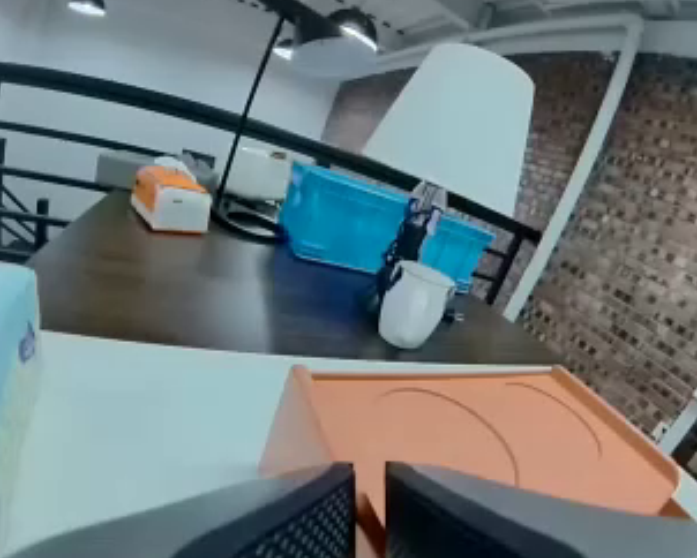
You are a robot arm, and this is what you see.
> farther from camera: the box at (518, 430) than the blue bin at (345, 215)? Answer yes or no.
no
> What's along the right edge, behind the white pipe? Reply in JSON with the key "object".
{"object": "brick wall"}
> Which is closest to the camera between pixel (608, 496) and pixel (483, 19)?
Should be pixel (608, 496).
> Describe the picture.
A gripper is over an orange tray-like object on a white surface, with a dark table behind it holding a lamp, a white cup-like container, blue bins and an orange-and-white box, near a railing and a brick wall.
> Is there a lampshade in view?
Yes, a white one.
